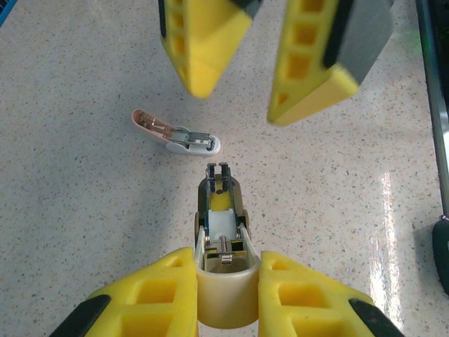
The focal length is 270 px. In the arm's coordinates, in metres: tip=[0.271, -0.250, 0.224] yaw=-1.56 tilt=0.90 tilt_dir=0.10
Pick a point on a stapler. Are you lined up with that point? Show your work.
Stapler: pixel (223, 225)
Spot straight below the gripper: (252, 284)
Gap right in the image ≈ -0.007 m
Gap up in the image ≈ 0.024 m
Image right, in the arm's axes = (cos(yaw), sin(yaw)) = (cos(-1.56), sin(-1.56)) = (0.011, -1.000)
Image up, in the arm's axes = (-sin(yaw), cos(yaw)) = (1.000, 0.011)
Move = gap right × image right + gap up × image up = -0.007 × (0.011, -1.000) + 0.024 × (1.000, 0.011) = (0.024, 0.007) m
Target = tip + move = (0.271, -0.250) + (0.024, 0.007) = (0.295, -0.243) m
Distance to move = √(0.024² + 0.007²) = 0.025 m
Lined up (within 0.02 m)? 0.025 ≥ 0.02, so no
